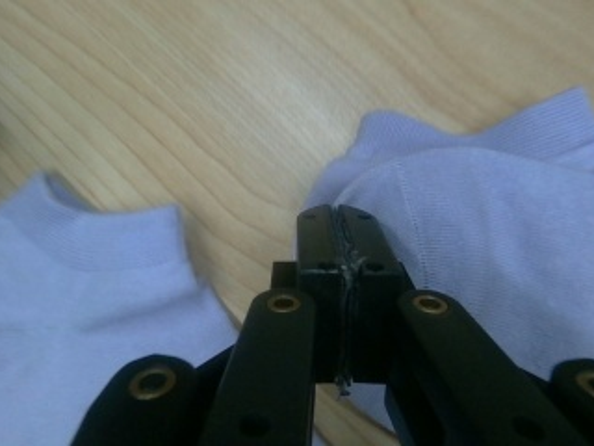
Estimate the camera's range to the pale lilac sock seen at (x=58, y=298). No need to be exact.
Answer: 5 inches.
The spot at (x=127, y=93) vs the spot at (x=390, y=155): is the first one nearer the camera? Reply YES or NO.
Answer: NO
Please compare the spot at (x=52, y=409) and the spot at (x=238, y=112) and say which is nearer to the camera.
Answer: The spot at (x=52, y=409) is nearer.
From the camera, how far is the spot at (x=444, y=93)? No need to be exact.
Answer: Around 6 inches.
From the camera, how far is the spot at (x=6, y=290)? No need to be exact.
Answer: Roughly 5 inches from the viewpoint.
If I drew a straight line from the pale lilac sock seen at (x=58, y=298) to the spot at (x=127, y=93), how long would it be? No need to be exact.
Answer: Just about 3 inches.
